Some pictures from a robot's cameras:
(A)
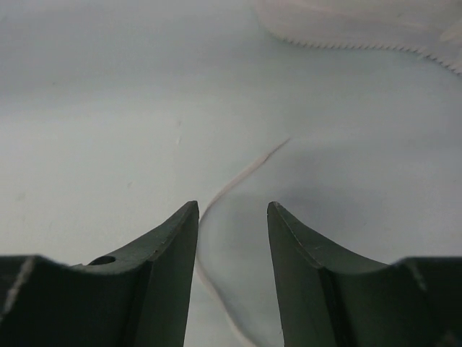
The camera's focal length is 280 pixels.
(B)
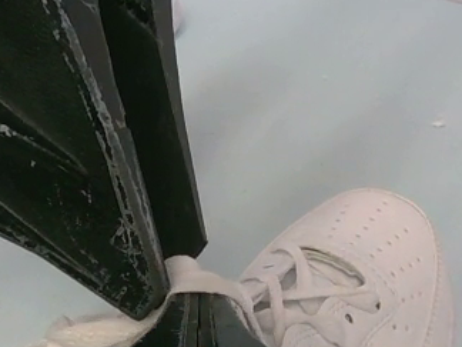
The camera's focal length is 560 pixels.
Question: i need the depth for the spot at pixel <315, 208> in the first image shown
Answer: 190 mm

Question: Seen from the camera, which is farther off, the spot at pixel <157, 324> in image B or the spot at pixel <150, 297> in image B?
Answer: the spot at pixel <150, 297> in image B

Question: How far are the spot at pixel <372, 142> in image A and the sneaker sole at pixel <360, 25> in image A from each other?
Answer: 75 mm

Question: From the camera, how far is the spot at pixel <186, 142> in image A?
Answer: 198 mm

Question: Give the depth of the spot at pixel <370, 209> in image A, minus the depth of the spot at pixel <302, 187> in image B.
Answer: -156 mm

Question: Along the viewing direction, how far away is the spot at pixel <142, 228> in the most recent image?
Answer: 124 mm

